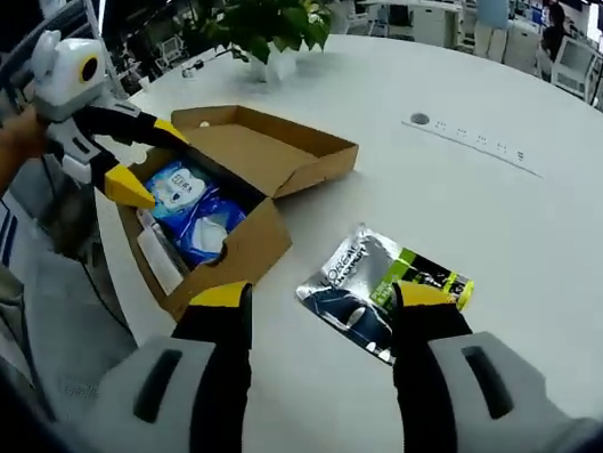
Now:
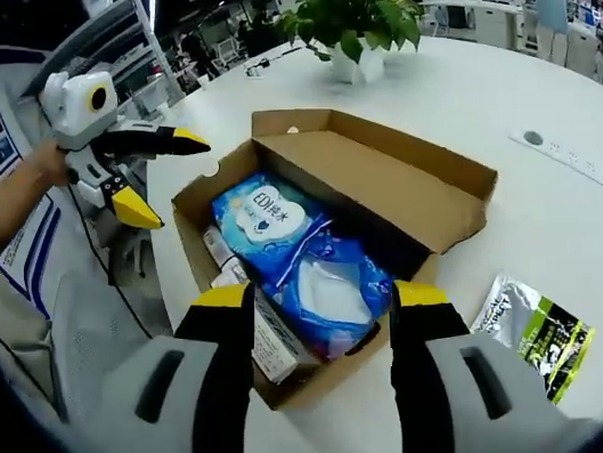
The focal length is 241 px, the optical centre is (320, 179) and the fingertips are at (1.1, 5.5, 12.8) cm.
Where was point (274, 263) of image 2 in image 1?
[179, 221]
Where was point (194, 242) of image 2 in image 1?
[129, 217]
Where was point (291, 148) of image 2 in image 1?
[198, 138]
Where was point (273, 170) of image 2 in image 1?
[187, 157]
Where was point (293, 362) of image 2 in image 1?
[181, 281]
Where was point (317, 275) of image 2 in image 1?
[205, 225]
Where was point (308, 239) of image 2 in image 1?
[201, 201]
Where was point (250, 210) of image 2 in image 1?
[168, 187]
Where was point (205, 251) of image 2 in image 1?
[137, 222]
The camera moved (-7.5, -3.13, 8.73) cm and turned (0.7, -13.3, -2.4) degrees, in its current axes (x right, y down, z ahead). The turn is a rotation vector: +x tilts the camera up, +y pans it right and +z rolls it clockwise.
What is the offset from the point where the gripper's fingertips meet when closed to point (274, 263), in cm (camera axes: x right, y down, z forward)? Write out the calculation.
Match in image 1: (179, 221)
Lens distortion: significant, but it mostly cancels in the depth
Without the rotation = (179, 221) rotated by (-0.7, 13.3, 2.4) degrees = (245, 216)
Parallax in y = 216 − 263 = -47 px
Pixels from centre = 216 − 179 = 37 px
Depth = (focal length × move down − pixels from centre × move ahead) / parallax = (241 × (-3.13) − 37 × 8.73) / (-47) = (-754.33 − 323.01) / (-47) = -1077.34 / (-47) = 22.9 cm
Right of the camera ≈ -4.7 cm
Down from the camera ≈ 8.5 cm
From the fingertips = (right, down, depth) − fingertips = (-4.7, 8.5, 22.9) − (1.1, 5.5, 12.8) = (-5.8, 3.0, 10.1) cm
Would the fingertips close on that exact spot? no
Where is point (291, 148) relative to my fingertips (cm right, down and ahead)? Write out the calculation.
Match in image 1: (198, 138)
Lens distortion: too large to triangulate
Estimated depth ≈ 30.7 cm
Right of the camera = (x − centre x) × depth / focal length = (291 − 320) × 30.7 / 241 = -3.7 cm
Down from the camera = (y − centre y) × depth / focal length = (148 − 179) × 30.7 / 241 = -3.9 cm
From the fingertips = (right, down, depth) − fingertips = (-3.7, -3.9, 30.7) − (1.1, 5.5, 12.8) = (-4.8, -9.4, 17.9) cm
Would the fingertips close on that exact spot? no
